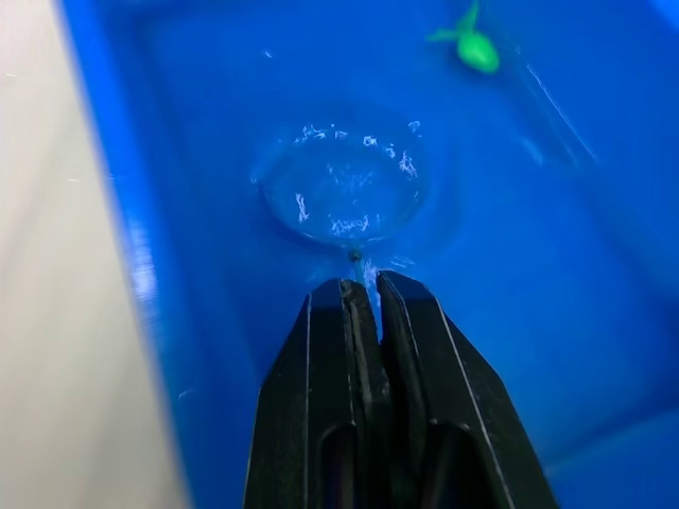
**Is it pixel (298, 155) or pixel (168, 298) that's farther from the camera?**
pixel (298, 155)

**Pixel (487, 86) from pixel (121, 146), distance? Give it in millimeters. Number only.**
159

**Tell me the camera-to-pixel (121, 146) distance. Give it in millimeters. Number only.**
108

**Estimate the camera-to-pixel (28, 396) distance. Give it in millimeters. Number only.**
157

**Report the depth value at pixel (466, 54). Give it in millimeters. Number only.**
189

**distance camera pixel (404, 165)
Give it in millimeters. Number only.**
173

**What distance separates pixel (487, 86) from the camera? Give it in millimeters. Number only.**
191

